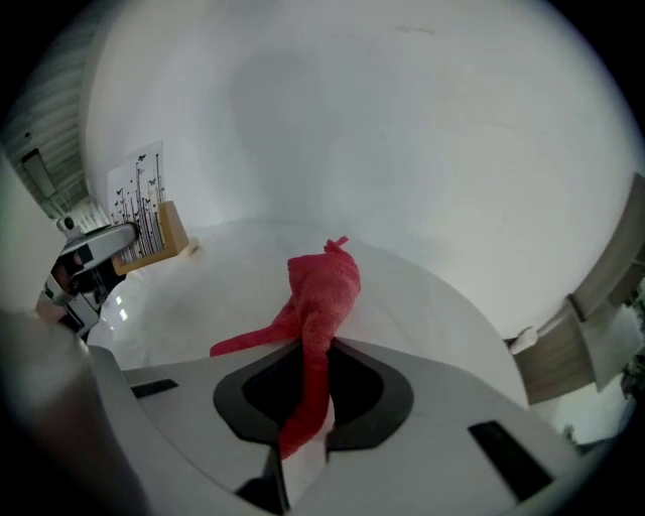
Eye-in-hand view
Which is further into the scene, the surface at (406, 235) or the surface at (316, 353)?
A. the surface at (406, 235)
B. the surface at (316, 353)
A
In terms of distance from the camera, does the surface at (304, 364) exceed the surface at (360, 213)?
A. Yes
B. No
B
Estimate how far the surface at (360, 213) lies from the surface at (317, 339) in the physical scene.
A. 19 inches
B. 10 inches
B
From this vantage point, how far off is the surface at (449, 162)?
A. 15 inches
B. 67 inches
C. 7 inches
D. 32 inches
C
Is the surface at (306, 145) nearer to the camera than the surface at (317, 339), or the other way round?
A. the surface at (317, 339)
B. the surface at (306, 145)
A
